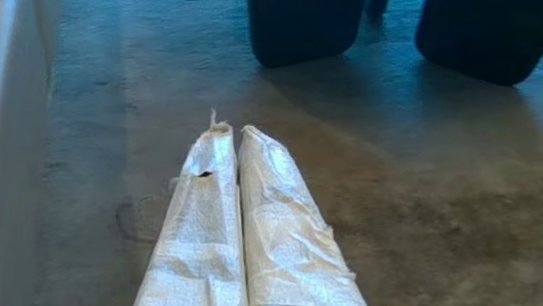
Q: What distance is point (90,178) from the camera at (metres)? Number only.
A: 1.053
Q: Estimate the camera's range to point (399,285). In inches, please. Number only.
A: 37.4
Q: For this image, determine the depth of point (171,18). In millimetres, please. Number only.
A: 1499
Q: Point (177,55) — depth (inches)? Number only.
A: 54.2
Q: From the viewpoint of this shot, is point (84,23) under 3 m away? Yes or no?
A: Yes
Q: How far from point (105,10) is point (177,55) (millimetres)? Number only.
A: 282
